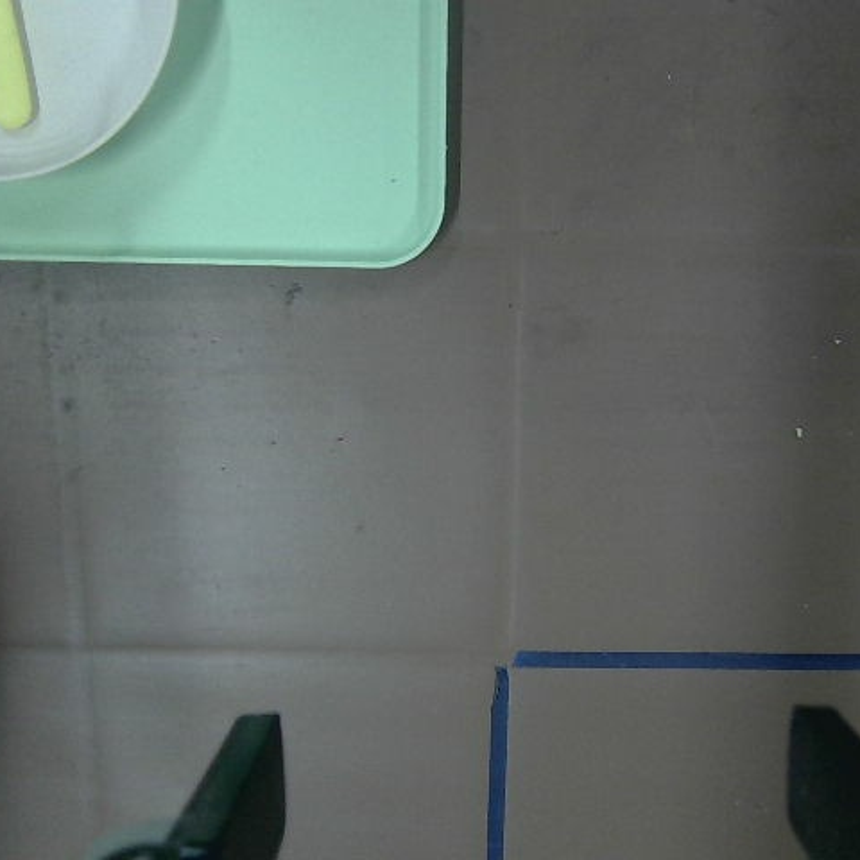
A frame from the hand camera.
Before grasping the plate near (x=97, y=52), what lateral and vertical alignment move is needed? Use centimetres.
20.0 centimetres left; 21.8 centimetres up
Ignoring left-right and up-down, how far ahead of the fingers along the gripper's axis is the plate near (x=97, y=52)? Use centimetres.
28.4 centimetres
